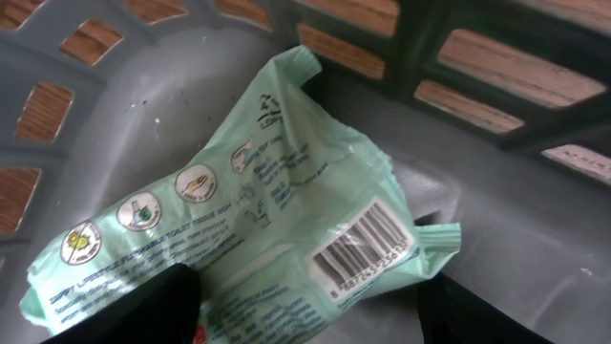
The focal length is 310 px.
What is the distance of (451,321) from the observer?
0.08 m

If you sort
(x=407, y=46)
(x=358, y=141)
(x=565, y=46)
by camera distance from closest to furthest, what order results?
(x=565, y=46), (x=407, y=46), (x=358, y=141)

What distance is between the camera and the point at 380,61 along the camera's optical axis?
8.0cm

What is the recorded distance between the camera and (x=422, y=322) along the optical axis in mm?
94

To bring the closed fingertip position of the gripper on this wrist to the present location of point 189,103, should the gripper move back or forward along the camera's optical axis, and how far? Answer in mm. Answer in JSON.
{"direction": "forward", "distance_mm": 26}

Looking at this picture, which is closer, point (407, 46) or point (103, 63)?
point (407, 46)

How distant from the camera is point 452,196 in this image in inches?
4.04

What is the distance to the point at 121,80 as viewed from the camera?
0.12 metres

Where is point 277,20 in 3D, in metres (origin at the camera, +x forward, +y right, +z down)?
(0.088, -0.008, -0.043)

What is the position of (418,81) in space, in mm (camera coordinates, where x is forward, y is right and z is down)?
(79, 29, -23)

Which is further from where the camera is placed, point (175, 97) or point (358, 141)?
point (175, 97)

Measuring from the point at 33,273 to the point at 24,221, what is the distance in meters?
0.04

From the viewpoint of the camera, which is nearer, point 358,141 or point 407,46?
point 407,46

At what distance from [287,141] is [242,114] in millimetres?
17

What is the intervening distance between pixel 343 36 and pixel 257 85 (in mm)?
28

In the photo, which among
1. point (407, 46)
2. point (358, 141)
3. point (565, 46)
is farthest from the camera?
point (358, 141)

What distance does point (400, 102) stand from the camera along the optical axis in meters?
0.10

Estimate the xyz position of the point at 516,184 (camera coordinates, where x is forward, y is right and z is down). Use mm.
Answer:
(95, 65, 4)

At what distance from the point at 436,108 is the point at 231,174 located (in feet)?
0.20

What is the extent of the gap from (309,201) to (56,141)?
0.314ft

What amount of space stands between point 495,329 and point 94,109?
0.14m

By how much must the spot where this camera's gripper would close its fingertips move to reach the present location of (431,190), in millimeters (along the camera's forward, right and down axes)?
(9, 43, -28)

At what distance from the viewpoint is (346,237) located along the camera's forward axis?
79 mm

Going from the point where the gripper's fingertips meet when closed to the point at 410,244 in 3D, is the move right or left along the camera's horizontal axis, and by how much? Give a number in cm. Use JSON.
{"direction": "right", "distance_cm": 2.8}

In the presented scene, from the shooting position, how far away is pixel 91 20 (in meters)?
0.09

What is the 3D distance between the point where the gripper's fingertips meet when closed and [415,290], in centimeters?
4.0

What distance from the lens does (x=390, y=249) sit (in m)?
0.08
